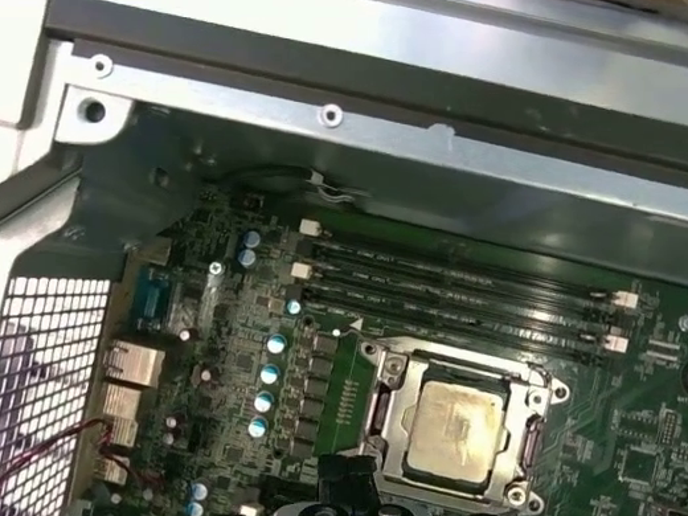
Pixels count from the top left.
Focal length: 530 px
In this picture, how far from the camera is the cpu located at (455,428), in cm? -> Maybe 24.7 centimeters.
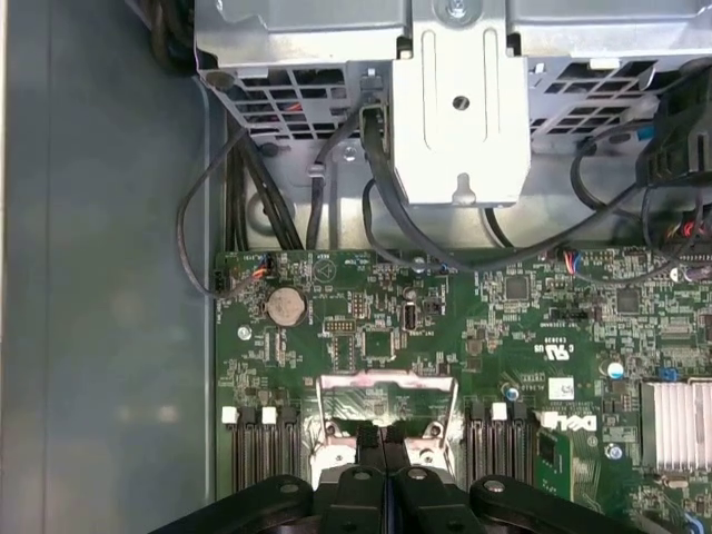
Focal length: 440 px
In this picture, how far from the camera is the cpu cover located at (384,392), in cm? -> Maybe 23.5 centimeters.
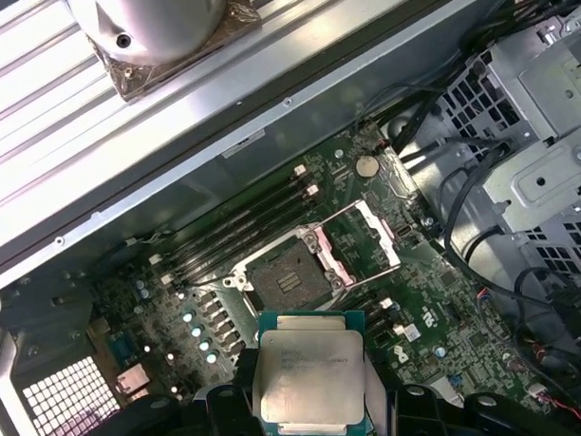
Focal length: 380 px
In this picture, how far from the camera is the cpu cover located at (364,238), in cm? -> Maybe 33.7 centimeters.
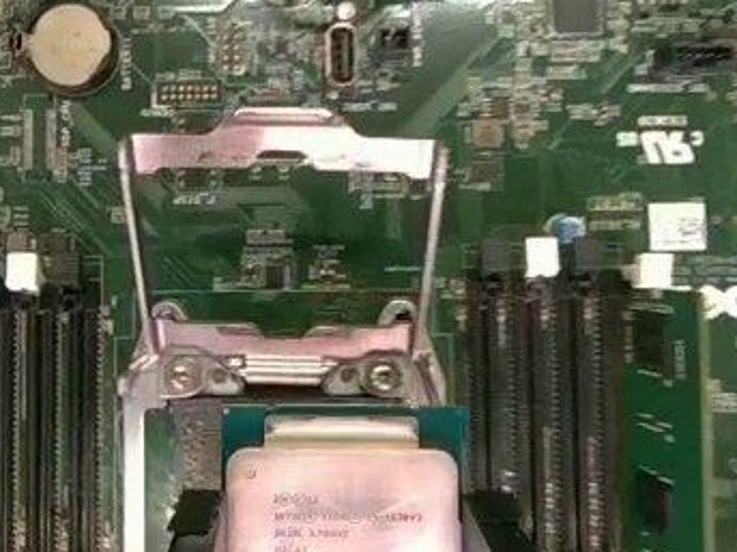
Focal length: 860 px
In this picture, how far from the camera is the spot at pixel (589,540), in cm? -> Maybe 20.7 centimeters.
